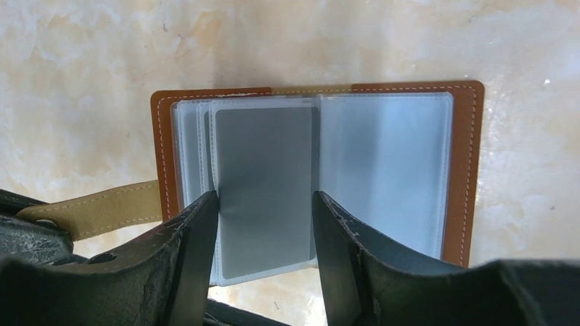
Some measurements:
The straight-line distance between the gripper tips and the brown card holder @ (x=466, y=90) is 4.1 in.
